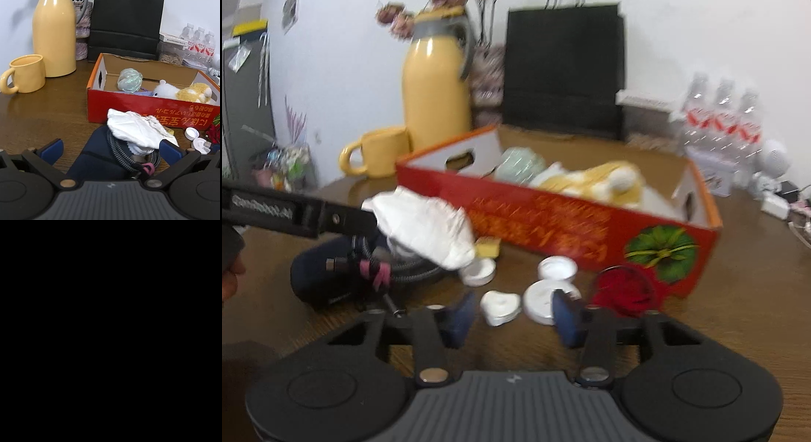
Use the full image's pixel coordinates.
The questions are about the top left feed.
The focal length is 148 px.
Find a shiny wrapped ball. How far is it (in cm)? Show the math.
Location: (129, 80)
Opposite edges: (118, 77), (141, 82)
Size in pixels = √((141 - 118)² + (82 - 77)²) = 24 px
Actual size ≈ 6.0 cm
Depth = focal length × actual size / size in pixels = 148 × 6.0 / 24 = 37.0 cm
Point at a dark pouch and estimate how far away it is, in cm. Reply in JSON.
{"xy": [95, 158], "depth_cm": 17.4}
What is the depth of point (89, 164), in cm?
16.6
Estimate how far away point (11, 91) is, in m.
0.301
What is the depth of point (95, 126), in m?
0.265
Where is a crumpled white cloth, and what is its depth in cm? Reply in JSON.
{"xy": [135, 128], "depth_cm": 19.5}
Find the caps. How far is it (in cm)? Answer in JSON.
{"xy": [191, 133], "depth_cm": 25.8}
